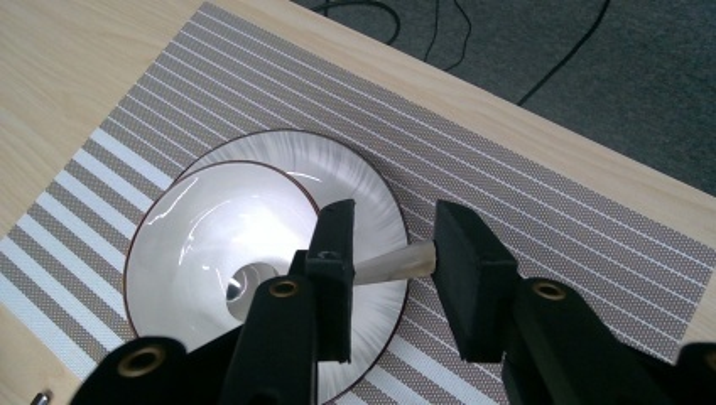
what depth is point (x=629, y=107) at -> 96.4 centimetres.
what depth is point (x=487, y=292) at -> 7.3 centimetres.
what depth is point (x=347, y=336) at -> 7.6 centimetres.
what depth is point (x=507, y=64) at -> 104.5 centimetres.
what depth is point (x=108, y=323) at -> 26.7 centimetres.
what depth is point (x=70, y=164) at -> 31.2 centimetres.
